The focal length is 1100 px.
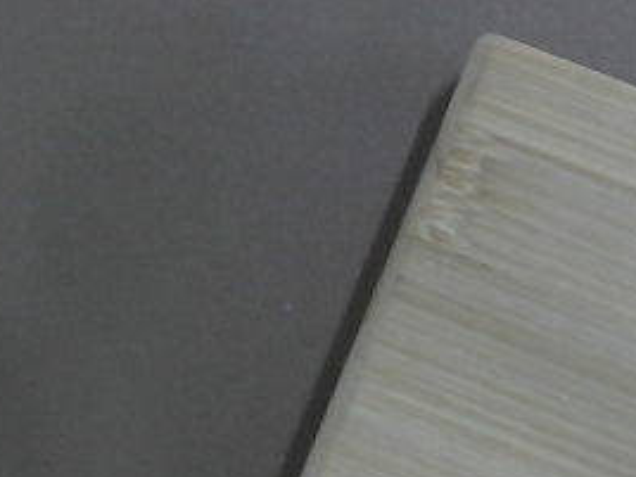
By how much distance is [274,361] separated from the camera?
0.208m

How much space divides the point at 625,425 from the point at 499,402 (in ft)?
0.073

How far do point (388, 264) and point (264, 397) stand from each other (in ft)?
0.114

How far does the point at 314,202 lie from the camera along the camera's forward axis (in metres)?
0.213

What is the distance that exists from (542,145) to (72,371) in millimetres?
97

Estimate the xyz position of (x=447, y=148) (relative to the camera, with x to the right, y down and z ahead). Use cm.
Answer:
(2.4, -1.7, 20.0)

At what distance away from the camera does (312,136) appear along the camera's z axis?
0.216 metres

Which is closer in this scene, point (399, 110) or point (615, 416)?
point (615, 416)

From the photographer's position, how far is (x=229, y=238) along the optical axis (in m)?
0.212

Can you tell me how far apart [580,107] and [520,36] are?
2.5 centimetres

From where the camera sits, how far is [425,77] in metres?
0.217

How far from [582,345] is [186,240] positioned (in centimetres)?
7.7

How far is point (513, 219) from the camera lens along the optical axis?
197mm

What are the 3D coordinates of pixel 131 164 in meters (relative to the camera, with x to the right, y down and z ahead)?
(-0.036, -0.014, 0.215)

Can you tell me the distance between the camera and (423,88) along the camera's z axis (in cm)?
21.7

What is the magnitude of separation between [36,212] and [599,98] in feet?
0.358

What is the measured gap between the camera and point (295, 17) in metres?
0.220

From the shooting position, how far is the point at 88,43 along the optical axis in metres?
0.220

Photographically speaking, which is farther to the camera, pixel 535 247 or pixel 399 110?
pixel 399 110

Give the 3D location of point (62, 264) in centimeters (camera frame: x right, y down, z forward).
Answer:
(-4.9, 0.5, 21.2)
